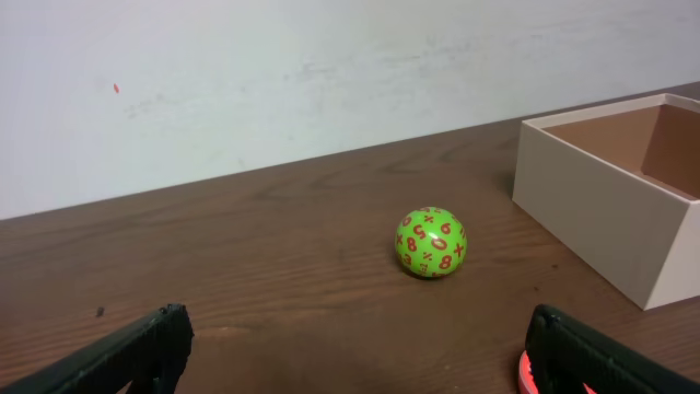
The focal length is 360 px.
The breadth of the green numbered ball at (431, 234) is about 6.3 centimeters.
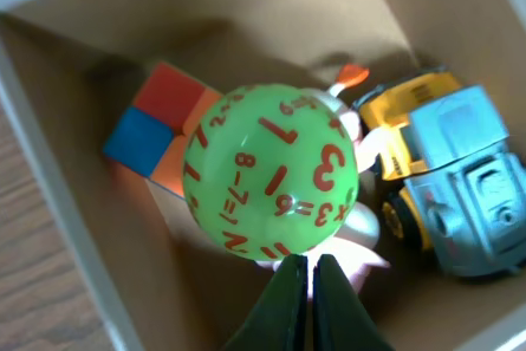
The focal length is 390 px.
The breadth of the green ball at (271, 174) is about 5.7 centimeters.
